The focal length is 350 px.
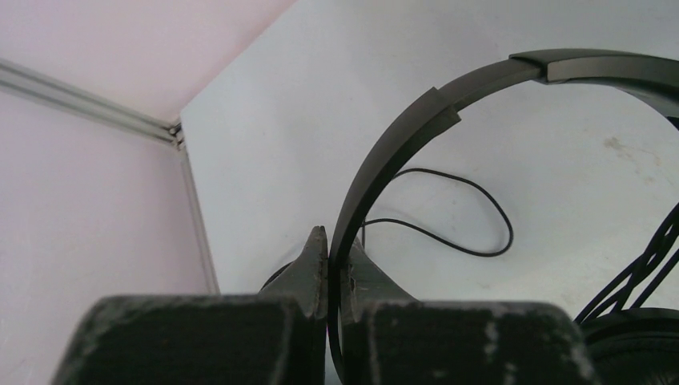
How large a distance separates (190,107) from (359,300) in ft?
2.153

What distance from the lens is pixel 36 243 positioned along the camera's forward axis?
41.7cm

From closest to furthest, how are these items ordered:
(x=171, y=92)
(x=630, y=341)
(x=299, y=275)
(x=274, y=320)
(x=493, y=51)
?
(x=274, y=320) < (x=299, y=275) < (x=630, y=341) < (x=493, y=51) < (x=171, y=92)

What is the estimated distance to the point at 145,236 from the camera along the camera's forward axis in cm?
54.1

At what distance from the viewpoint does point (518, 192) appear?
13.03 inches

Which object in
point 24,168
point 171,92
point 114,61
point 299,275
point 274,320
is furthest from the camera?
point 171,92

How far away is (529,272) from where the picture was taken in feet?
1.031

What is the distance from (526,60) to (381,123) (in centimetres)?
34.3

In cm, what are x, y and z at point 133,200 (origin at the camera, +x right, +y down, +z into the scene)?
(-34.1, 1.2, 55.9)

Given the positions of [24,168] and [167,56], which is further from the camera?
[167,56]

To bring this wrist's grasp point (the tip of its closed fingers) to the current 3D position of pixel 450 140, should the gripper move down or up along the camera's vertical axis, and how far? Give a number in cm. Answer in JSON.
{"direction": "up", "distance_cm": 7.5}

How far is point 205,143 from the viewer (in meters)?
0.591

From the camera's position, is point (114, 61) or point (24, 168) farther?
point (114, 61)

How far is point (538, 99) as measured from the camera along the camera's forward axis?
33.8cm

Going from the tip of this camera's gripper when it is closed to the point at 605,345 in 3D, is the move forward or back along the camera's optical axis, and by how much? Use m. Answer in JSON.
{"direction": "back", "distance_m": 0.018}

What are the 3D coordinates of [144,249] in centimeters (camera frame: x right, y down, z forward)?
(-30.6, 8.6, 53.0)

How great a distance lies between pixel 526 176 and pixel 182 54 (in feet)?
1.774

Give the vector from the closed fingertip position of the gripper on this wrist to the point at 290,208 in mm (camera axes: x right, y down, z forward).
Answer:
(-68, 4, 320)

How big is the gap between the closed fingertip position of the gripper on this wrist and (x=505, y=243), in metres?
0.242

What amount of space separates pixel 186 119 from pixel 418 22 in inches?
17.45

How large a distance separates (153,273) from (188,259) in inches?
2.78

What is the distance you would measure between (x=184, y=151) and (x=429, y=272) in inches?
20.17

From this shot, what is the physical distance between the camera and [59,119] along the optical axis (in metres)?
0.525

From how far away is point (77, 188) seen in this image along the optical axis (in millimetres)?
494

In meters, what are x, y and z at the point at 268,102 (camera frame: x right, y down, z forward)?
(-0.113, -0.140, 0.530)

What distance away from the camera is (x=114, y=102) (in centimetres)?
59.1

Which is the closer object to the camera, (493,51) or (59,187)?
(493,51)
